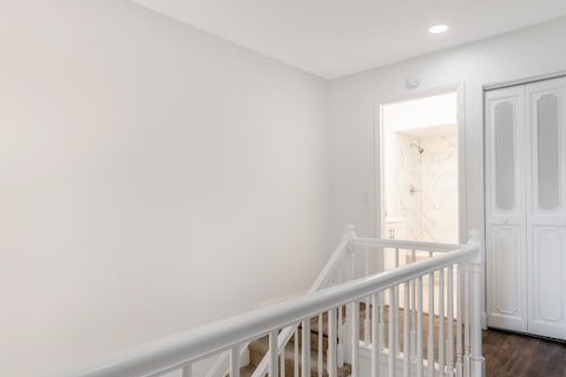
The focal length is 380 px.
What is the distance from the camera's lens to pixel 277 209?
3778 mm

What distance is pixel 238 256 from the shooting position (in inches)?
133

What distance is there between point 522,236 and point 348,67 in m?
2.34

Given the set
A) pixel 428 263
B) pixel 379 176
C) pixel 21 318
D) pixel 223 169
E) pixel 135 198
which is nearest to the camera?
pixel 428 263

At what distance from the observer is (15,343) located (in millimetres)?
2227

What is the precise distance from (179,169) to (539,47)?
9.95 ft

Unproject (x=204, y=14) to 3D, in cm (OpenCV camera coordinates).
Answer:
(-59, -132, 296)

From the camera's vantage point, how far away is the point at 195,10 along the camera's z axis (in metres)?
2.89

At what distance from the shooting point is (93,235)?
2556 millimetres

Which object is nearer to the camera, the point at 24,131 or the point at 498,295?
the point at 24,131

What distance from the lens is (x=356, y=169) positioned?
4.15m

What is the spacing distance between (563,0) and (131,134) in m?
3.22

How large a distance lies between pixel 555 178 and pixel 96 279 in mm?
3512

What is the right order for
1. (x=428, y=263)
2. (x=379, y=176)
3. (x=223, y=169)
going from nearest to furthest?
1. (x=428, y=263)
2. (x=223, y=169)
3. (x=379, y=176)

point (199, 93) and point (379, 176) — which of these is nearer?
point (199, 93)

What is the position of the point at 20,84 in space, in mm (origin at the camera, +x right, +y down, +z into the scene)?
(-1522, -604, 2314)

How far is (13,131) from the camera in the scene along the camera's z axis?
2.28 metres

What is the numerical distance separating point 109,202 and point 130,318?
2.71 ft

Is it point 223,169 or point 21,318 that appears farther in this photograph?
point 223,169

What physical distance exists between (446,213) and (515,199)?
2.36m

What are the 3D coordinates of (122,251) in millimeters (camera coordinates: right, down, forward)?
(-1108, 439, 2673)

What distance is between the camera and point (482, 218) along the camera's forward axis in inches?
128

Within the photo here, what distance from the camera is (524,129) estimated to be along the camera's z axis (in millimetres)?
3085
